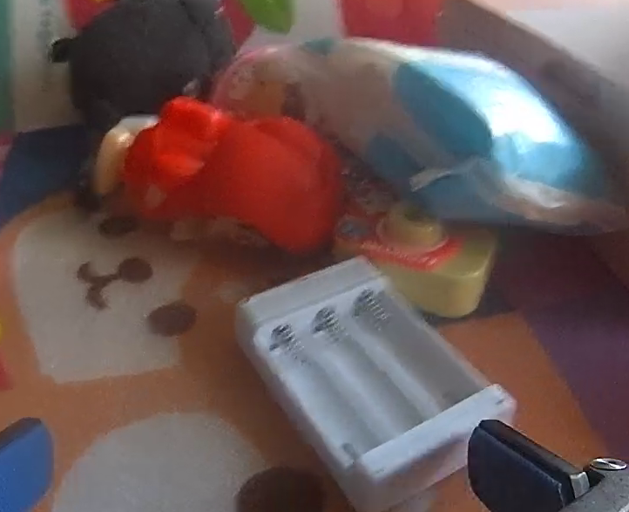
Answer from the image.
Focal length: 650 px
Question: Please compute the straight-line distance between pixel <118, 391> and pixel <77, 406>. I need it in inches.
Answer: 0.5 inches.

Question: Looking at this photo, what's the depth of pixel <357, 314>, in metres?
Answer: 0.199 metres.

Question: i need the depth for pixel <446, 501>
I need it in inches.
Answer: 6.3 inches.

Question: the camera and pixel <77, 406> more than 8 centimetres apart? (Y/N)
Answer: Y.

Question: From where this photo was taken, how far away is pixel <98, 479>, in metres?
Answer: 0.165 metres.

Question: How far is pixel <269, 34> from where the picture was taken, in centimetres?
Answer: 37.6 centimetres.

